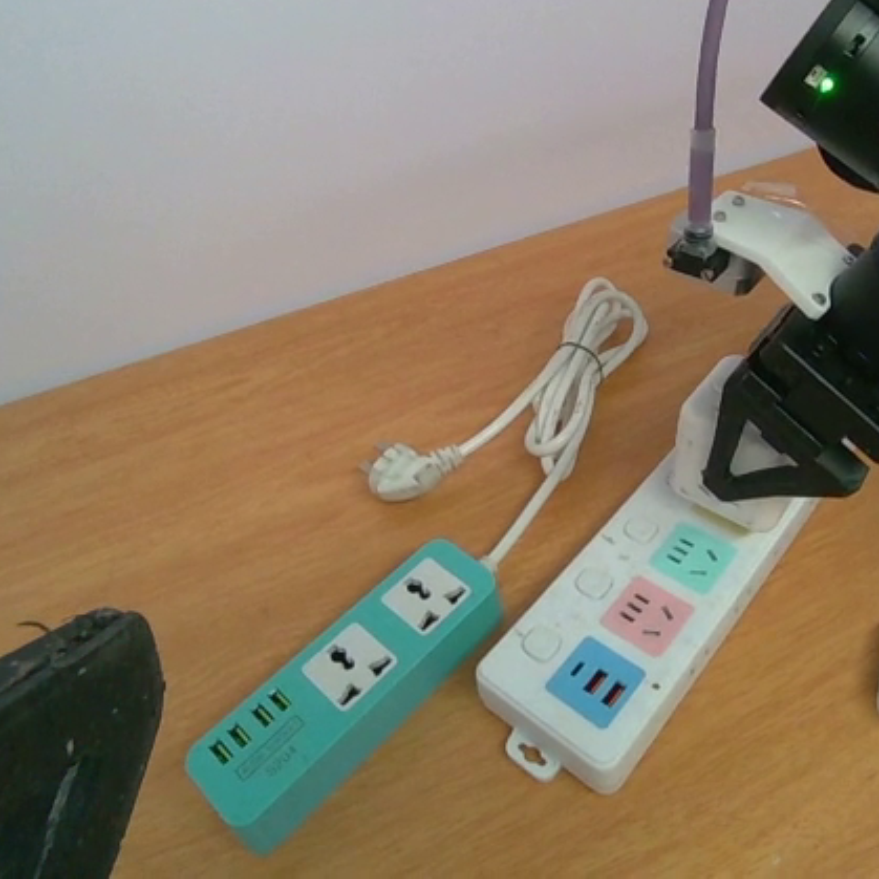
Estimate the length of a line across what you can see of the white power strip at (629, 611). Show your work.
True size ≈ 15.7 cm
Edges: (520, 767), (702, 507)
Size in pixels = √((702 - 520)² + (767 - 507)²) = 317 px
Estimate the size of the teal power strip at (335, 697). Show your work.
True size ≈ 15.7 cm
Edges: (218, 813), (475, 559)
Size in pixels = √((475 - 218)² + (813 - 559)²) = 361 px
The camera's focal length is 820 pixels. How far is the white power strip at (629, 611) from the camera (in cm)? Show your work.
Depth = focal length · true size / size in pixels = 820 · 15.7 / 317 = 40.6 cm
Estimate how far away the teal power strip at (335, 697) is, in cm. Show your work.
Depth = focal length · true size / size in pixels = 820 · 15.7 / 361 = 35.7 cm
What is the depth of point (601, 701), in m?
0.359
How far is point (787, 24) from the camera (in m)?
0.711
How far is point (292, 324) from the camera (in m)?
0.646
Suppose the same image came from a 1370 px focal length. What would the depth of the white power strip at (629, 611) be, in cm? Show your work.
Depth = focal length · true size / size in pixels = 1370 · 15.7 / 317 = 67.9 cm
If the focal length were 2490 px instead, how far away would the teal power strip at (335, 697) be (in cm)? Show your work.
Depth = focal length · true size / size in pixels = 2490 · 15.7 / 361 = 108.3 cm
